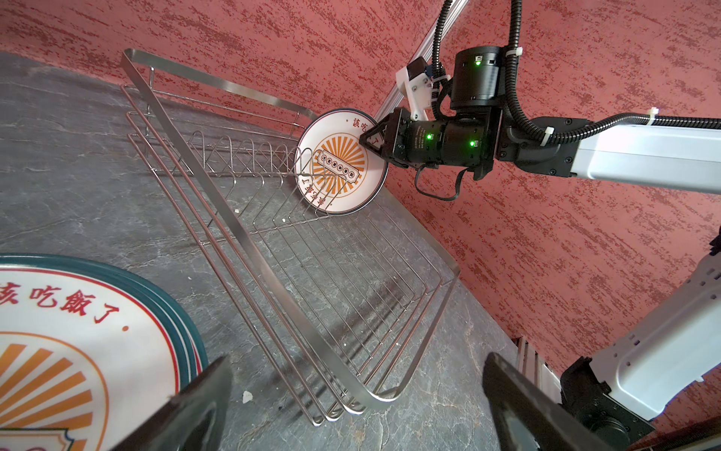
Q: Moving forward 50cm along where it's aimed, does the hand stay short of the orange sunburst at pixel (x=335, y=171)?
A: No.
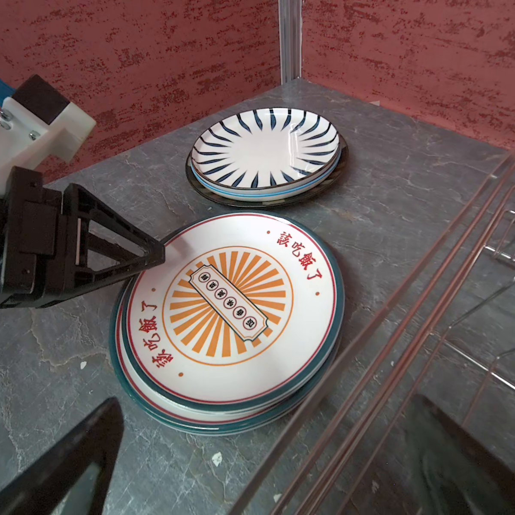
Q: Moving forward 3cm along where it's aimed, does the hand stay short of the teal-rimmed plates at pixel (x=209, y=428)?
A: Yes.
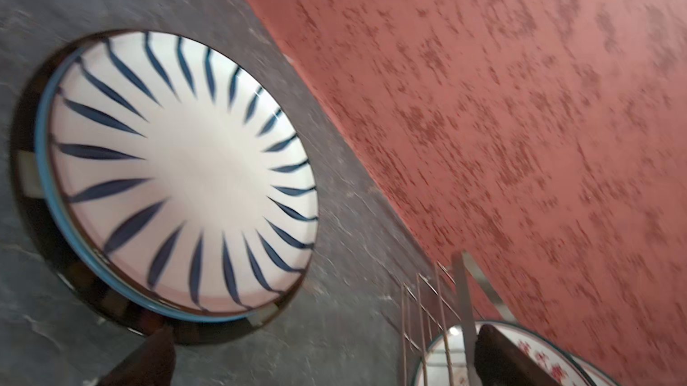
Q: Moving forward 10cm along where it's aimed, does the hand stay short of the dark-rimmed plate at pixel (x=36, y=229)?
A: No.
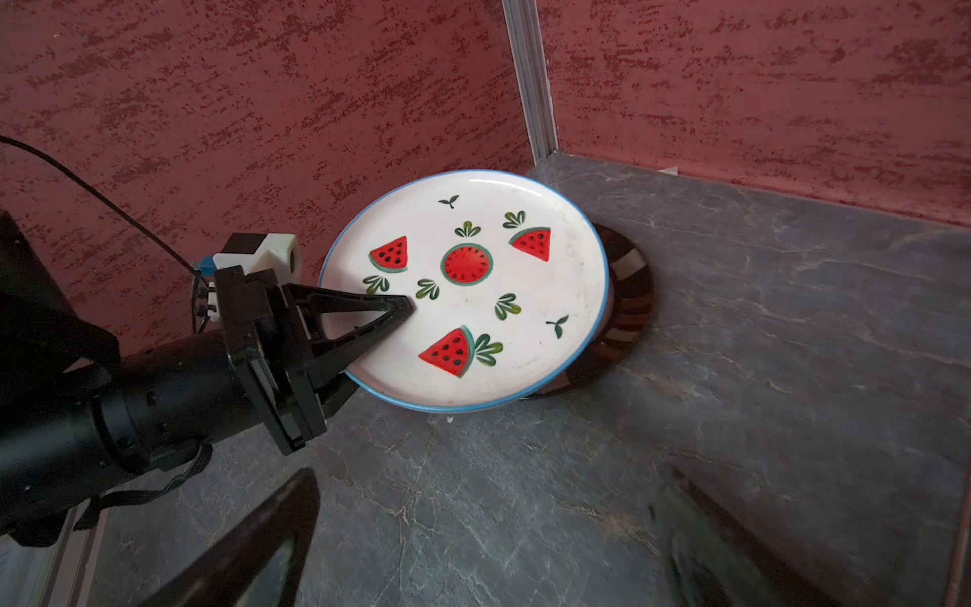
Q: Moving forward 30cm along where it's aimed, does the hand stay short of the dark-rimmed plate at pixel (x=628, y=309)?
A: No.
